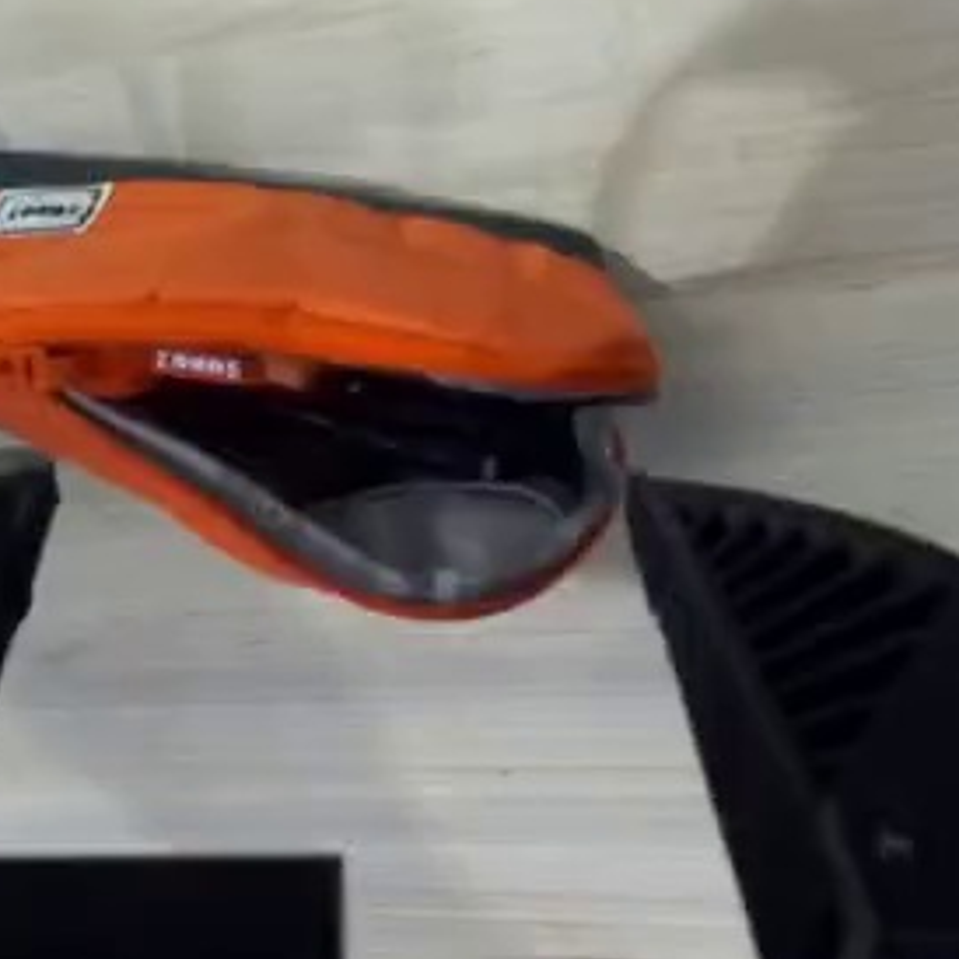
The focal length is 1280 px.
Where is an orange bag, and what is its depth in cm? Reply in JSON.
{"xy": [355, 295], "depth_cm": 29.1}
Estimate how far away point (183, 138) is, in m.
0.390
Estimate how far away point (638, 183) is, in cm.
35.4
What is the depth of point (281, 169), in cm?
38.2
